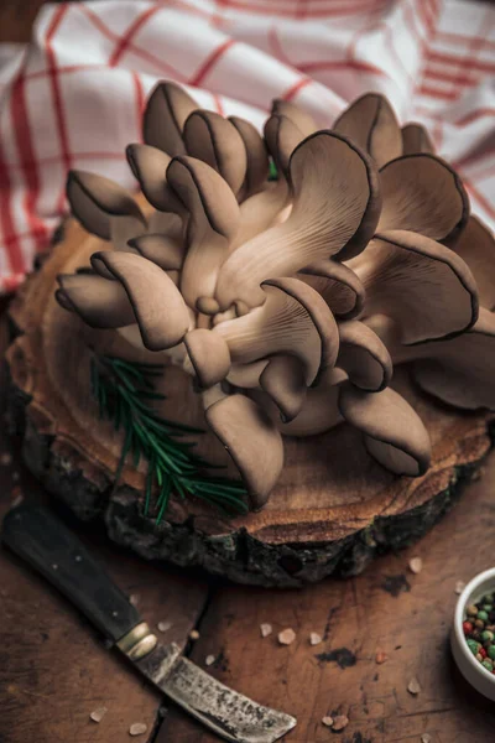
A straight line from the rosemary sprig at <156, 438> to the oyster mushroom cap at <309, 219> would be 10.4 cm long.
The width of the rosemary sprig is 3.1 cm.
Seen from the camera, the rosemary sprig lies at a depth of 50.3 cm.
